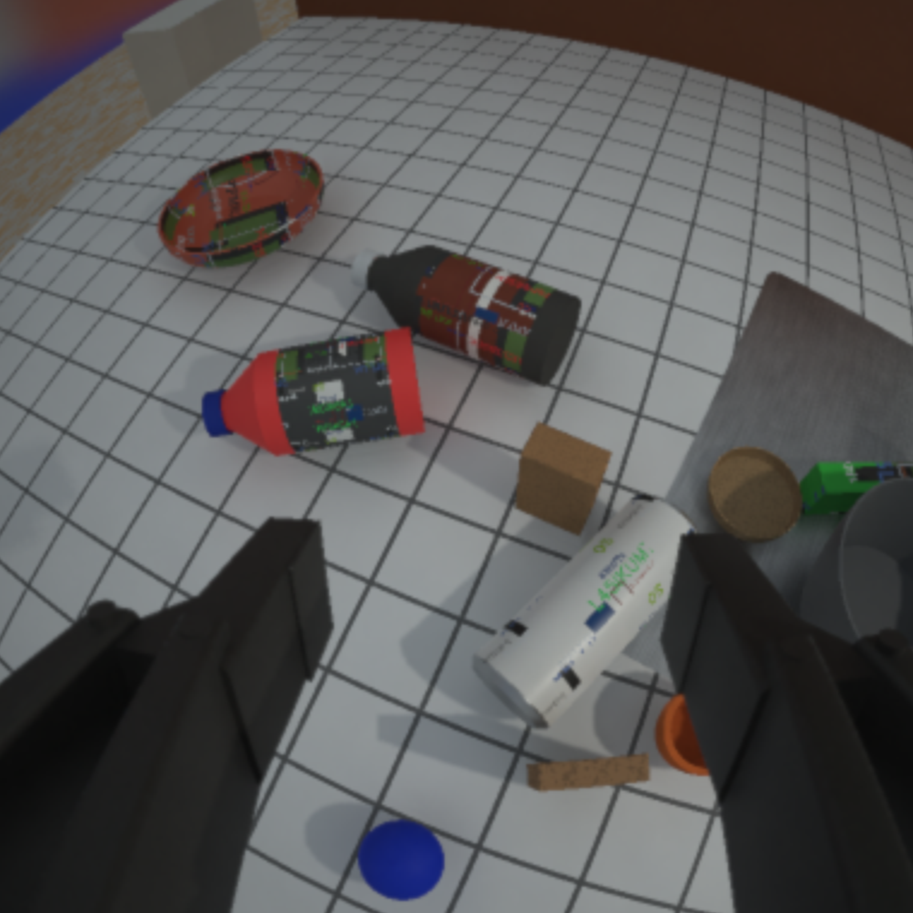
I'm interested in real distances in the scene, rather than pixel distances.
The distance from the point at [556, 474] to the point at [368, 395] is 11.7 centimeters.
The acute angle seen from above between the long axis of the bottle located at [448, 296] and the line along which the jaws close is 26°.
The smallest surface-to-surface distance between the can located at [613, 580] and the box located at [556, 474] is 1.1 centimeters.
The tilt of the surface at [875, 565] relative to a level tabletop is 1°.
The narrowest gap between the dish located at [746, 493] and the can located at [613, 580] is 3.5 centimeters.
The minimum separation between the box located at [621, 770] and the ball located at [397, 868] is 5.3 centimeters.
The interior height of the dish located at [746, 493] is 1.0 centimeters.
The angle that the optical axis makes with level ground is 60°.
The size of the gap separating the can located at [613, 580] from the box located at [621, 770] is 1.8 centimeters.
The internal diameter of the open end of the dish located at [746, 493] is 6.4 centimeters.
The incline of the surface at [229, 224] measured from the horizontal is 0°.
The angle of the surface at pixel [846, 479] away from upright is 88°.
